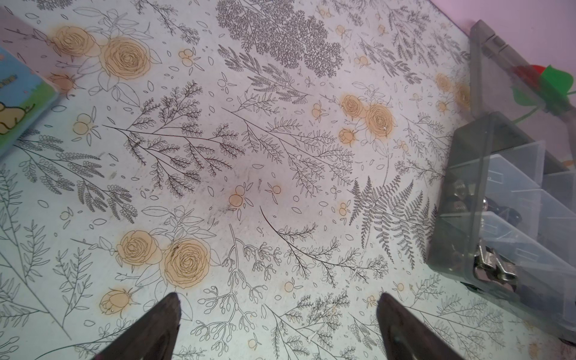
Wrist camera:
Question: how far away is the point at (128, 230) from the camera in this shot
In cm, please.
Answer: 16.9 centimeters.

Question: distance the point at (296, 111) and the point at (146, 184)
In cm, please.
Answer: 16.4 centimeters.

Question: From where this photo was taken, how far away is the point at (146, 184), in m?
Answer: 0.177 meters.

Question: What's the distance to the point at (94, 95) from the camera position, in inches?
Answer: 6.9 inches.

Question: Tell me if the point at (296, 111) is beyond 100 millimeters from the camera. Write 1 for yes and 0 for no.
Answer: 1

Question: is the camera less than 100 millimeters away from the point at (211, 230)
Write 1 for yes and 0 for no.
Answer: 0

